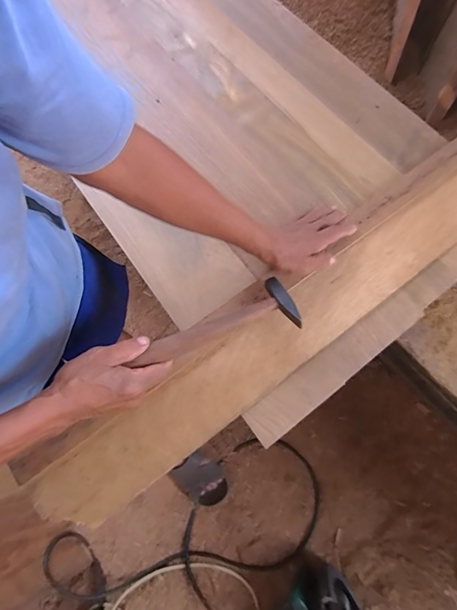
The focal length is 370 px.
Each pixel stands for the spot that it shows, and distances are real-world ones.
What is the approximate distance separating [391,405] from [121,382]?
3.033ft

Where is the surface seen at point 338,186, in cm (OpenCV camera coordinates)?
(19.8, -21.2, 62.9)

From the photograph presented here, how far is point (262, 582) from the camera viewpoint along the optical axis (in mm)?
995

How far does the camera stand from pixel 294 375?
1.756 ft

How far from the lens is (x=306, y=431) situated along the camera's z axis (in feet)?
3.74

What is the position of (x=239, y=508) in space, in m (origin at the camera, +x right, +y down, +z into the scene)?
(0.039, 0.577, 1.082)

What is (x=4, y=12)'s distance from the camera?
0.23 metres

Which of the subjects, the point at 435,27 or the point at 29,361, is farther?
the point at 435,27

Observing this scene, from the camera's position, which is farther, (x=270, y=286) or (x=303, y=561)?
(x=303, y=561)

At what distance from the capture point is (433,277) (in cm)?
55.7

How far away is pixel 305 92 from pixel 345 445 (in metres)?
0.96

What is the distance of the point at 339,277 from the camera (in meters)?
0.57

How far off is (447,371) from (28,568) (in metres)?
1.06

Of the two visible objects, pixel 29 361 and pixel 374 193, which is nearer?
pixel 29 361

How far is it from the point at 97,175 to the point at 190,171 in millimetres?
106

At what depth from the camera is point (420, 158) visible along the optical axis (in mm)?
620

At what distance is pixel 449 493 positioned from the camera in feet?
3.24

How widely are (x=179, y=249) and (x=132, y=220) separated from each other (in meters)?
0.10

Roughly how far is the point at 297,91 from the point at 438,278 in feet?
1.50

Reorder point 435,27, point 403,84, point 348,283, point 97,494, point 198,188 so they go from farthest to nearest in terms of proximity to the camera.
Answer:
point 403,84, point 435,27, point 348,283, point 97,494, point 198,188

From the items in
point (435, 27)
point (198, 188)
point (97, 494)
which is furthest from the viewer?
point (435, 27)

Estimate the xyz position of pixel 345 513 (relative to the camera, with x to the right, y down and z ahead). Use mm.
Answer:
(343, 592, 1053)

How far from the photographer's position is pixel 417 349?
1.853 ft
